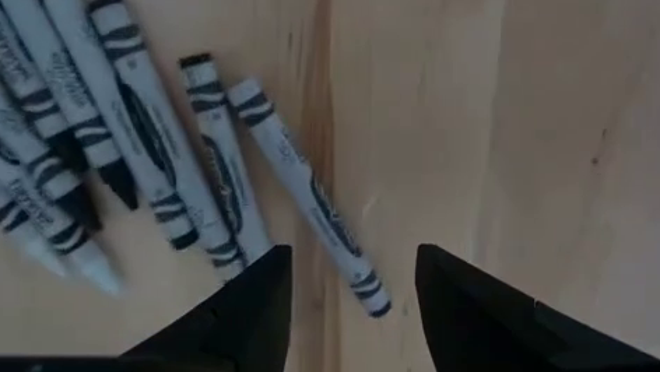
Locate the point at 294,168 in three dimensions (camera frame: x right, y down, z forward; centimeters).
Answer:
(-1.0, -0.5, 12.1)

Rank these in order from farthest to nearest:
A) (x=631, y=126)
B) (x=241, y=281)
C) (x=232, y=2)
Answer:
1. (x=631, y=126)
2. (x=232, y=2)
3. (x=241, y=281)

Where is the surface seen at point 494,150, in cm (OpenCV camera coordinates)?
(4.7, -1.0, 13.2)

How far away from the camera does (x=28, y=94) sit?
0.353 ft

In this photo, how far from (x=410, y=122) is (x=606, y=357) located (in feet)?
0.263

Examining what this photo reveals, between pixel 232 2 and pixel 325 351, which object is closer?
pixel 232 2

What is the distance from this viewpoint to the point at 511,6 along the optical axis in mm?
120

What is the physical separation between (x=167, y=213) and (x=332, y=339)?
0.219 feet

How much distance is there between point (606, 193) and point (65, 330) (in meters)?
0.171

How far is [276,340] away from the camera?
0.267 feet

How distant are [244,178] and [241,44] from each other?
0.035 meters

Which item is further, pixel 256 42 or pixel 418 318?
pixel 418 318

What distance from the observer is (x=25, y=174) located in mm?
113

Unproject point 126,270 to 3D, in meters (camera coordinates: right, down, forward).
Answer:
(-0.060, 0.025, 0.132)

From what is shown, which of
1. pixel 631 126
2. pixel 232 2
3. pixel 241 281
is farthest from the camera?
pixel 631 126

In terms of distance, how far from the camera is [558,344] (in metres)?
0.061

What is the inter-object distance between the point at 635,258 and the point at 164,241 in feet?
0.486

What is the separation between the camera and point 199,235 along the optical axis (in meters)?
0.125

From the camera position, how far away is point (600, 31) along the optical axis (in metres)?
0.124

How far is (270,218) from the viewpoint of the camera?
13.1cm

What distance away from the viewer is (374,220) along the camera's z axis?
135mm

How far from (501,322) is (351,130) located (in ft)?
0.232

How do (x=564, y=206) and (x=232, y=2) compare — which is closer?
(x=232, y=2)
